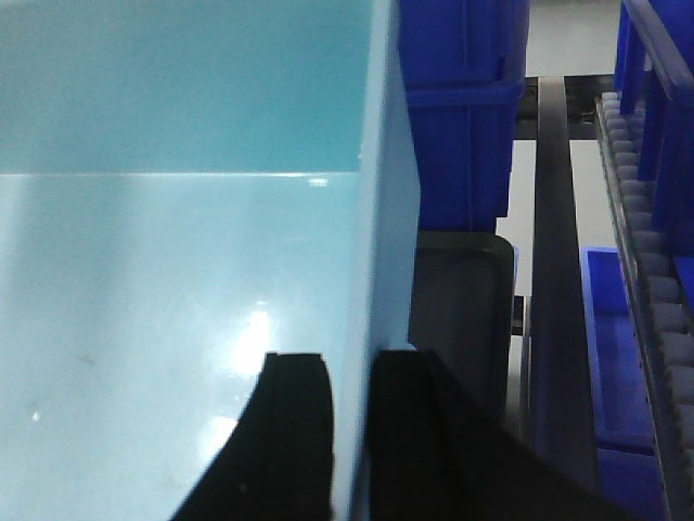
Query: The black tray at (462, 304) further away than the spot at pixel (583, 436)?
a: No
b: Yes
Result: b
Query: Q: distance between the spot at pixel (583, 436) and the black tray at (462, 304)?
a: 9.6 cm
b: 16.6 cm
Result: b
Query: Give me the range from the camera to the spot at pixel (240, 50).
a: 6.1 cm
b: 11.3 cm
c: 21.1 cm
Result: c
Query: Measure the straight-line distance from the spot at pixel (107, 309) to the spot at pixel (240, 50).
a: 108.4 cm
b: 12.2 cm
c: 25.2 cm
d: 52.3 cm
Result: b
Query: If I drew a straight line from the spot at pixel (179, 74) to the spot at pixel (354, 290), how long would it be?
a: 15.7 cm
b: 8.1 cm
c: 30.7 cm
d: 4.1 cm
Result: a
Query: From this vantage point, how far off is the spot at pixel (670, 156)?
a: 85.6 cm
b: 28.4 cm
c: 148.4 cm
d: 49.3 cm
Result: d
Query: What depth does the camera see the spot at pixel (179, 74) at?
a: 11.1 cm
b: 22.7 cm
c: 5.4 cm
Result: b
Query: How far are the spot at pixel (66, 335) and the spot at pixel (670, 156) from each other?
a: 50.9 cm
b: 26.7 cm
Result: a
